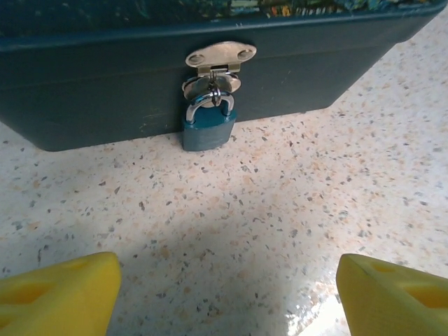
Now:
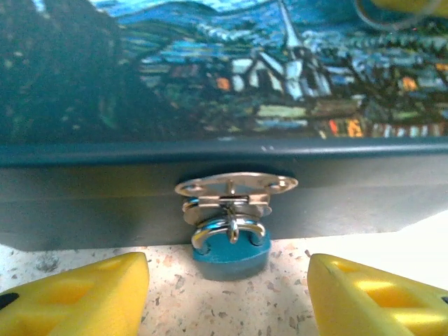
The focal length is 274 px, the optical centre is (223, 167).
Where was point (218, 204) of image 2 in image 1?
moved
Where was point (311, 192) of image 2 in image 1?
moved
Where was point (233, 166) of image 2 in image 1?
moved
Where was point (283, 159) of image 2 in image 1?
moved
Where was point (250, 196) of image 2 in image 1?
moved
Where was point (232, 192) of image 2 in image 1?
moved
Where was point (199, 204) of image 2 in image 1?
moved
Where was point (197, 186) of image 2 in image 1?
moved
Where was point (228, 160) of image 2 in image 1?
moved
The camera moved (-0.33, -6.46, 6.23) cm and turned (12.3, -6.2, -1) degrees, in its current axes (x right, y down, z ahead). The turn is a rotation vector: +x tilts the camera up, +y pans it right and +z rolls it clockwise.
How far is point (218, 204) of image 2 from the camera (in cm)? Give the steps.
Match in image 1: it moved, so can't triangulate
Estimated depth: about 6.9 cm
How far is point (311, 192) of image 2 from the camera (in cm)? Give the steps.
Match in image 1: it moved, so can't triangulate
Estimated depth: about 6.9 cm
